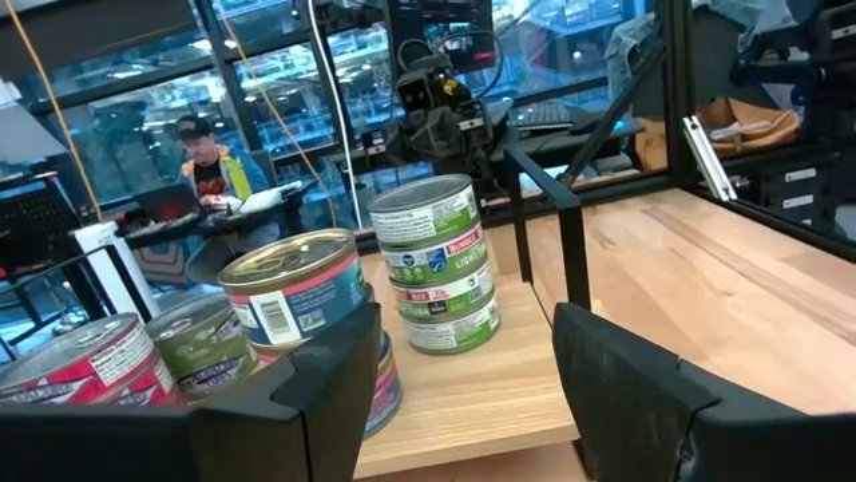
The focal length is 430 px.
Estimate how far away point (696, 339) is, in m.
0.36
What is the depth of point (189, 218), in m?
2.15
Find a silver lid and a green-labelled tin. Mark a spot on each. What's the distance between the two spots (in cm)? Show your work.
Silver lid: at (420, 193), depth ≈ 33.2 cm
Green-labelled tin: at (425, 265), depth ≈ 32.2 cm
Difference in the image plane ≈ 5.5 cm
Depth difference = 33.2 - 32.2 = 1.0 cm
Straight-line distance = sqrt(difference in the image plane^2 + depth difference^2) = sqrt(5.5^2 + 1.0^2) = 5.6 cm
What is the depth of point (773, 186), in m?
0.71
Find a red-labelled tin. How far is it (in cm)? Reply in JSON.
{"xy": [99, 356], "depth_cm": 28.2}
